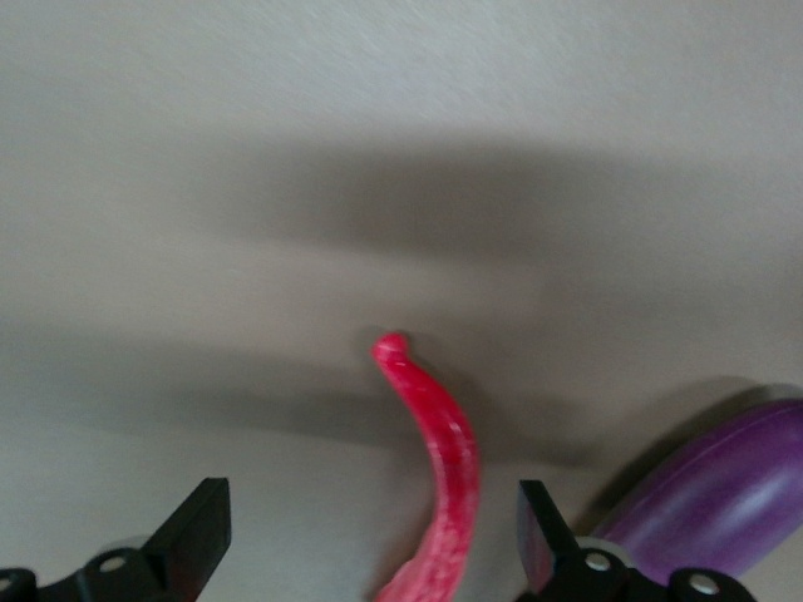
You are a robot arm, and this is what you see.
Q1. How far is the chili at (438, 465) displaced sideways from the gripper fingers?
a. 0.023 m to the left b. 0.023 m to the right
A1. b

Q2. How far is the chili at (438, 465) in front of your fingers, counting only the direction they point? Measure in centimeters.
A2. 1.5 cm

